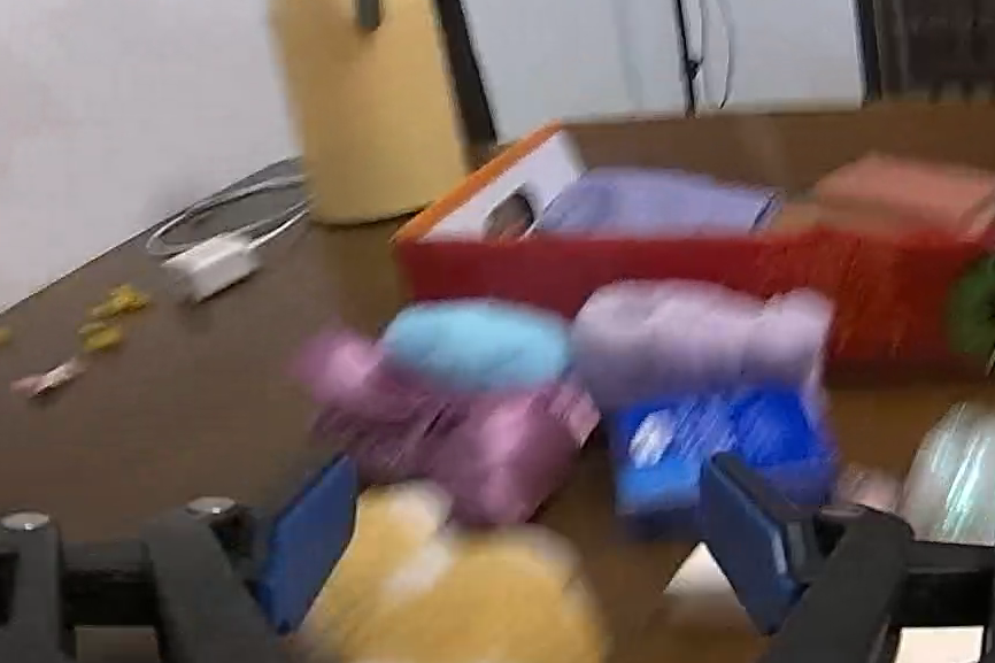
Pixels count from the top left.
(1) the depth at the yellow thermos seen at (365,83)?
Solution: 0.654 m.
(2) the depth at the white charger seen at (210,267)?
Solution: 0.597 m.
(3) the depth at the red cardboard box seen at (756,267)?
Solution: 0.350 m.
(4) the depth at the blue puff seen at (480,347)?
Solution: 0.331 m.
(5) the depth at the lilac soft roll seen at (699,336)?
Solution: 0.318 m.
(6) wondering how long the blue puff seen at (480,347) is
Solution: 0.078 m.
